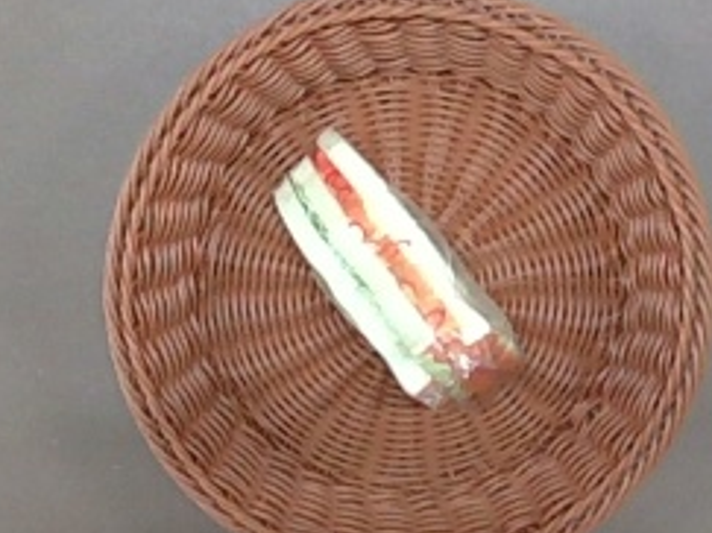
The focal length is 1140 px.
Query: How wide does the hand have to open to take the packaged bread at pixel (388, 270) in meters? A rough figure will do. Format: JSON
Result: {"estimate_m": 0.06}
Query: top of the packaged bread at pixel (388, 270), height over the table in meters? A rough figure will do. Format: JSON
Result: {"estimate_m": 0.13}
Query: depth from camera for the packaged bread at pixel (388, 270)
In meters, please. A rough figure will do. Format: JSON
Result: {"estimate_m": 0.50}
